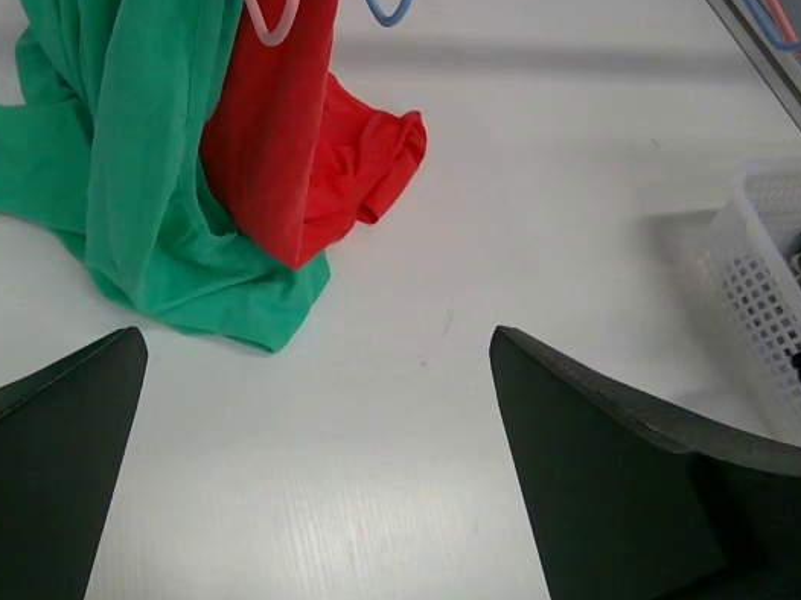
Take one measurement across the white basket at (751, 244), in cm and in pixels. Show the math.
Physical span ≈ 20.2 cm
Edges: (753, 162), (753, 392)
Apparent span = 392 - 162 = 230 px
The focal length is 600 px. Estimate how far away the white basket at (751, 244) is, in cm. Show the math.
Distance = focal length * physical span / apparent span = 600 * 20.2 / 230 = 52.7 cm
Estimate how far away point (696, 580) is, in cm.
6.9
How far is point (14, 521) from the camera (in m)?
0.088
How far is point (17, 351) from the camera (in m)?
0.412
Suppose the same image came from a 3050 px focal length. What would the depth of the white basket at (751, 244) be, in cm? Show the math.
Distance = focal length * physical span / apparent span = 3050 * 20.2 / 230 = 267.9 cm
